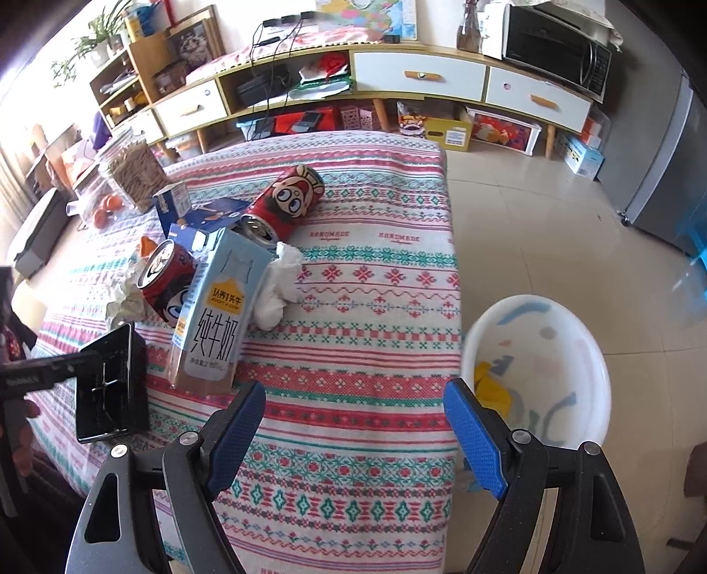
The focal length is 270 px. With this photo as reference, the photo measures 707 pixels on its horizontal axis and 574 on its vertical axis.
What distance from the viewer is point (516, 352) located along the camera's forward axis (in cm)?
30.8

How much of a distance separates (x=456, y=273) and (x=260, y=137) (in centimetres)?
100.4

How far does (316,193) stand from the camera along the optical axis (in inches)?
10.40

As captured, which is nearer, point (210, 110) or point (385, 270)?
point (385, 270)

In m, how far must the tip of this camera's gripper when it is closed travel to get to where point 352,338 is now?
0.09

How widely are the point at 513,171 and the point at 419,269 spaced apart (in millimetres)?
925

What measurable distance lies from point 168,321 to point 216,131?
1.42 m

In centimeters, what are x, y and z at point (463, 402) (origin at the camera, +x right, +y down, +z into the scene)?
(4.0, 3.4, 9.1)

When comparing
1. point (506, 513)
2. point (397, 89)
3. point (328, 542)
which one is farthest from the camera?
point (397, 89)

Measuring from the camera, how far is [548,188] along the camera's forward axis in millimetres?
761

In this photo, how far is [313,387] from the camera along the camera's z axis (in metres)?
0.20

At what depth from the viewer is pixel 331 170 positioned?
0.32 m

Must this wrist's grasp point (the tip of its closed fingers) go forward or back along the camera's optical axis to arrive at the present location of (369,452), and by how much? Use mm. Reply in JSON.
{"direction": "forward", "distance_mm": 44}

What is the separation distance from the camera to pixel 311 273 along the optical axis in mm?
246

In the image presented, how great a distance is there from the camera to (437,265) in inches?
9.68

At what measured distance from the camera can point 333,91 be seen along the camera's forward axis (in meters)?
0.74

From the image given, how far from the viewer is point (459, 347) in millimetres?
208

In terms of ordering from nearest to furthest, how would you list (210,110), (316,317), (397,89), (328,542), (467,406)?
(467,406), (328,542), (316,317), (397,89), (210,110)

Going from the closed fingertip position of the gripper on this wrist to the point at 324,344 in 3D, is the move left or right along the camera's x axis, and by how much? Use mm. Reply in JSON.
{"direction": "left", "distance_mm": 25}

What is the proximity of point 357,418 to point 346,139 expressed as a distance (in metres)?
0.39

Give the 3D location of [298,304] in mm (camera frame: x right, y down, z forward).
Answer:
(-49, -6, 232)

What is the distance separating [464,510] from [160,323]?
0.56 m

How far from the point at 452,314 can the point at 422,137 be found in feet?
3.00

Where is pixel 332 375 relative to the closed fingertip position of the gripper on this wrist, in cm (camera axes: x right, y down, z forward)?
(-1.8, 1.1, 7.0)

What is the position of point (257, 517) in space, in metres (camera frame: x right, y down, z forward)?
(-0.071, 0.151, 0.148)

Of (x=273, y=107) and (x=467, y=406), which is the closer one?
(x=467, y=406)

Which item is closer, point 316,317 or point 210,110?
point 316,317
